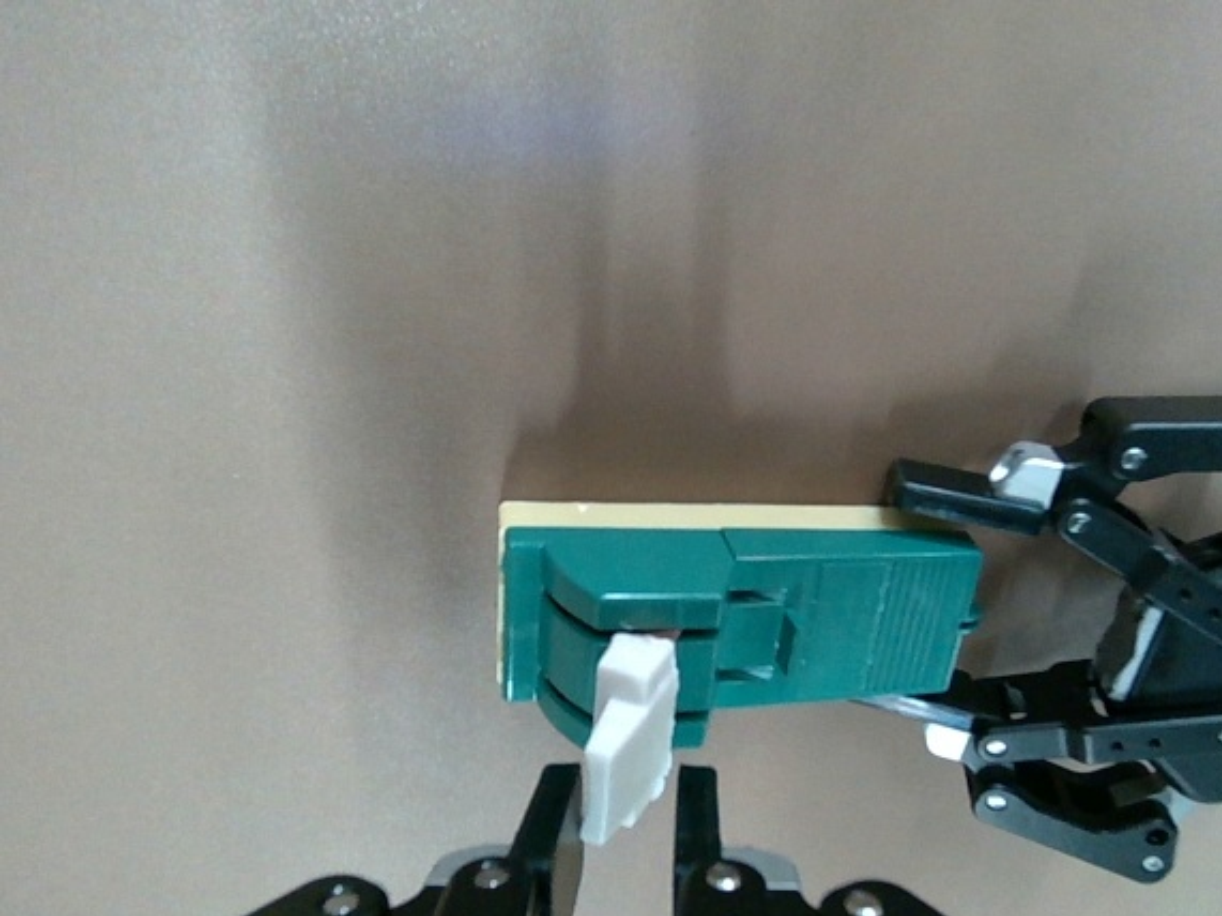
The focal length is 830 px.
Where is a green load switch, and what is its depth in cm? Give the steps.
Location: (848, 604)
Endpoints: (501, 624), (972, 624)
Apparent span = 972 − 501 = 471 px
Actual span ≈ 12.1 cm
Depth = focal length × actual span ÷ apparent span = 830 × 12.1 ÷ 471 = 21.3 cm
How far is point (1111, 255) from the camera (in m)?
0.21
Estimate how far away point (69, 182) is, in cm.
16.1
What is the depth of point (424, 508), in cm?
20.2
